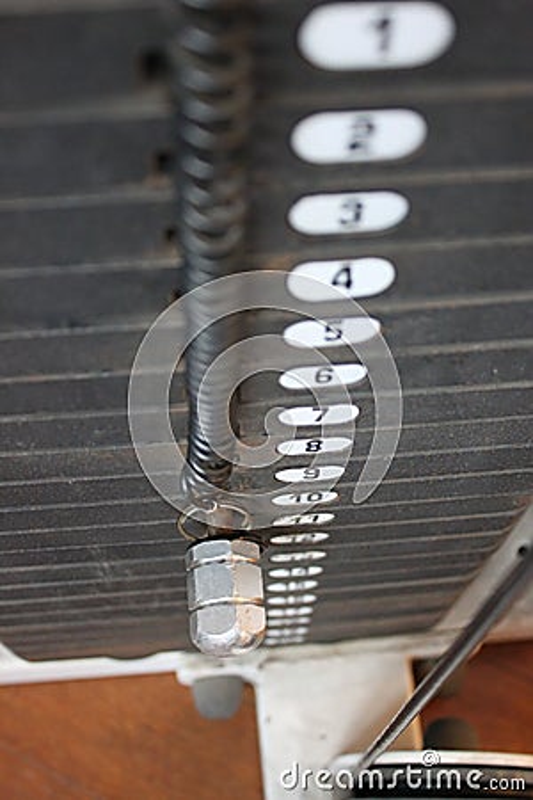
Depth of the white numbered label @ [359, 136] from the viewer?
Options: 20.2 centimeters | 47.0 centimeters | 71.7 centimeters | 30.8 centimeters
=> 47.0 centimeters
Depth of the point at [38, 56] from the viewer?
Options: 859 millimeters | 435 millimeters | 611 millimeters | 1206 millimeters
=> 435 millimeters
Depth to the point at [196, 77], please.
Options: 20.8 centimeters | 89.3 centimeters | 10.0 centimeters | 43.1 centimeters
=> 43.1 centimeters
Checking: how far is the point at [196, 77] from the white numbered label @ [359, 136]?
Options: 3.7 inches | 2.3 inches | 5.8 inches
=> 2.3 inches
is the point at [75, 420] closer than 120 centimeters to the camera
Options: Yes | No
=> Yes
